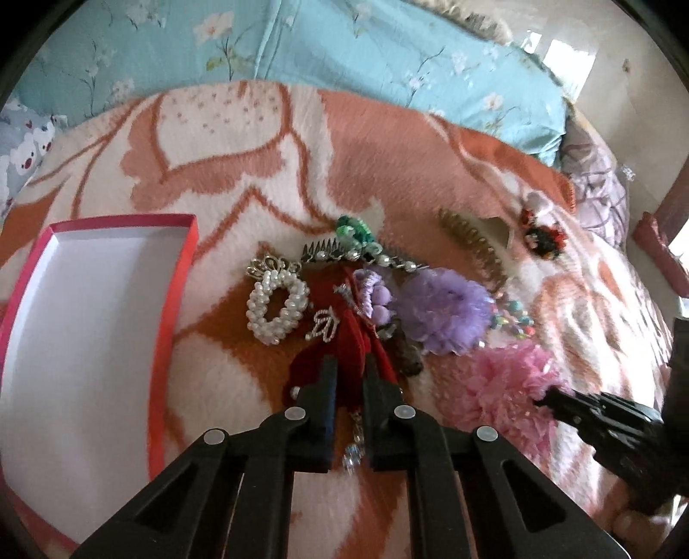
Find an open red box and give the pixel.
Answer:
[172, 301]

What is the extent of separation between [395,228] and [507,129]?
1.702ft

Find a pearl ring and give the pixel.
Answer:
(276, 308)

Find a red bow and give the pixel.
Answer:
[345, 344]

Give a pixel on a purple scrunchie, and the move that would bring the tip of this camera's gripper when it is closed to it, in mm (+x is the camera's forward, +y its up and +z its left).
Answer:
(444, 312), offset (73, 21, -76)

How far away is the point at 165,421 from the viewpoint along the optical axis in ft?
0.430

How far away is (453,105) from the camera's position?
0.422 m

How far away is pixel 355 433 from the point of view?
171 mm

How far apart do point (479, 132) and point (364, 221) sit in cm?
40.8

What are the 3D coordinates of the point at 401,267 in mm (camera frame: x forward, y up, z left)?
(226, 24, -46)

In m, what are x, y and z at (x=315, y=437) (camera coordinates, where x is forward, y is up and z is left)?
(0.069, -0.041, 0.010)

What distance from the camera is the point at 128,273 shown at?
0.568ft

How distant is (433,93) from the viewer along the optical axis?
0.394m

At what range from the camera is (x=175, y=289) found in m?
0.161

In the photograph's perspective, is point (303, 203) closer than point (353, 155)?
Yes

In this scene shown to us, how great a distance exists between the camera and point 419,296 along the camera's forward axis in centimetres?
21.5

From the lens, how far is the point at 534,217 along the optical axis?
1.156 feet

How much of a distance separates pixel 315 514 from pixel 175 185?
1.089 ft

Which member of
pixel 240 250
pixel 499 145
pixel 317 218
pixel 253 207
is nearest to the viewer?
pixel 240 250

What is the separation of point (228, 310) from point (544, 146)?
32.56 inches

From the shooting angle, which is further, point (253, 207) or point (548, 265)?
point (548, 265)
